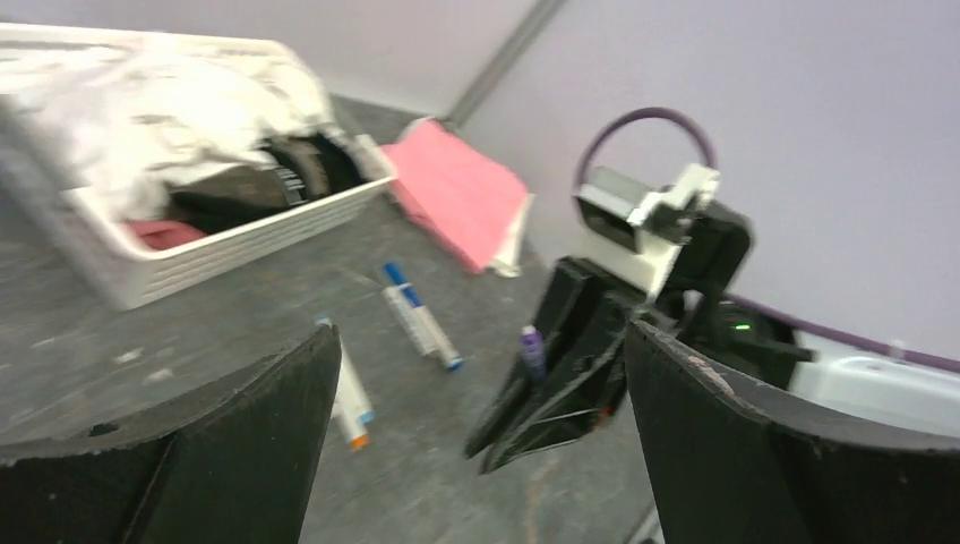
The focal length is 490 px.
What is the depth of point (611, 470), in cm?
62.1
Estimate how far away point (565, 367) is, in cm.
27.6
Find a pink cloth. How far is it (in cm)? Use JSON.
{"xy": [461, 195], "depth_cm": 70.4}
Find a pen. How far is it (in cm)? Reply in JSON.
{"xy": [451, 357], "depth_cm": 53.4}
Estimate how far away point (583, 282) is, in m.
0.28
